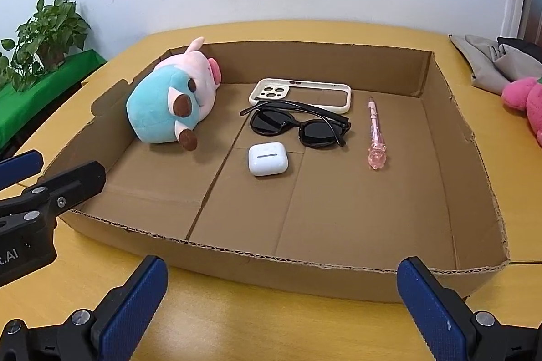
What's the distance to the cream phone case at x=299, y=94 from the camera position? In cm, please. 43.4
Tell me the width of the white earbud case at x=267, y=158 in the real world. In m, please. 0.046
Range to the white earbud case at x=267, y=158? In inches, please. 12.4
